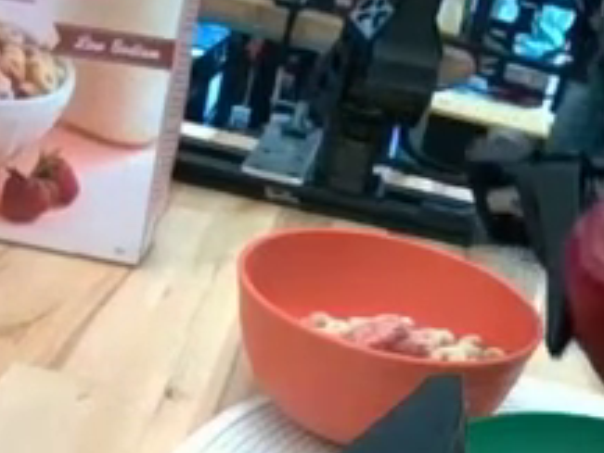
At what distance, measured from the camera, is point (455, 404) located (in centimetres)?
9.4

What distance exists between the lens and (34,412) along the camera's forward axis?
1.432 ft

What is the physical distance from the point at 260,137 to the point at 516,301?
462 mm

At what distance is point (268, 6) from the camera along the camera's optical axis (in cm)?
214.4

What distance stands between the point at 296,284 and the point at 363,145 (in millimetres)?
299

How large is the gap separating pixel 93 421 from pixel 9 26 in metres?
0.247

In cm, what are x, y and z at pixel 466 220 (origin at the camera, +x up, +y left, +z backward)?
(0.5, -14.4, -77.6)

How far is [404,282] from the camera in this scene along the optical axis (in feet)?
1.650

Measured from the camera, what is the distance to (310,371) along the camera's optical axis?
1.285ft

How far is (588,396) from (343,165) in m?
0.311

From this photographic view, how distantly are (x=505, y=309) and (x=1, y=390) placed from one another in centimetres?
24.5

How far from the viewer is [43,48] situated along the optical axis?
56.2 cm

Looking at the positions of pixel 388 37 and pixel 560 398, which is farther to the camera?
pixel 388 37

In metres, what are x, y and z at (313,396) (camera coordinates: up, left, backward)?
(-0.075, -0.006, -0.400)

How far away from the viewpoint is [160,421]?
1.458 ft

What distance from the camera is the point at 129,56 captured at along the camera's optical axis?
56.2 centimetres

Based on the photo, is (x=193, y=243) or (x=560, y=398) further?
(x=193, y=243)

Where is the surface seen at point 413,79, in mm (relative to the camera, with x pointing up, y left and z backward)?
(116, -90, -714)

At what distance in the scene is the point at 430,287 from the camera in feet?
1.634

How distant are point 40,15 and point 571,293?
0.381 metres
